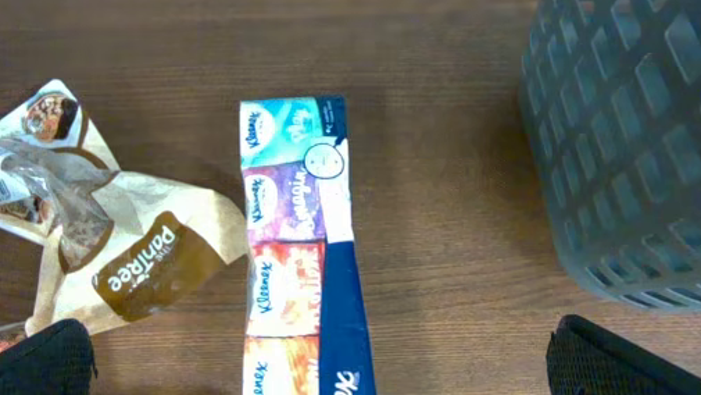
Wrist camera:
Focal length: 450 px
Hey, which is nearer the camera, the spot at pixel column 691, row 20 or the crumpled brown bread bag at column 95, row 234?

spot at pixel column 691, row 20

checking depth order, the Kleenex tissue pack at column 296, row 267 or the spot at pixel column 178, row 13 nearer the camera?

Kleenex tissue pack at column 296, row 267

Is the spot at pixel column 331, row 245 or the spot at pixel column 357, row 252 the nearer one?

spot at pixel column 331, row 245

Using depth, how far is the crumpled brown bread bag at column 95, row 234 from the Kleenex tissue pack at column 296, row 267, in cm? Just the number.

12.9

